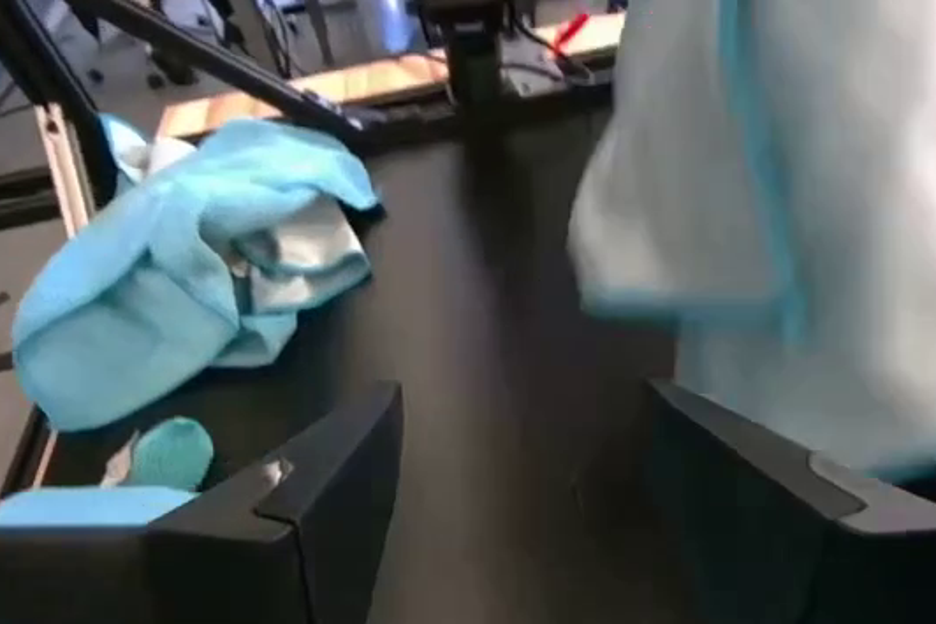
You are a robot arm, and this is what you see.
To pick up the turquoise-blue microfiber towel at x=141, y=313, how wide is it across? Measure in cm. 14.3 cm
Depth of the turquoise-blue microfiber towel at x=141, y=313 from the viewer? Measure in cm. 38.8 cm
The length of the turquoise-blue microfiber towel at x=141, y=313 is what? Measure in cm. 29.4 cm
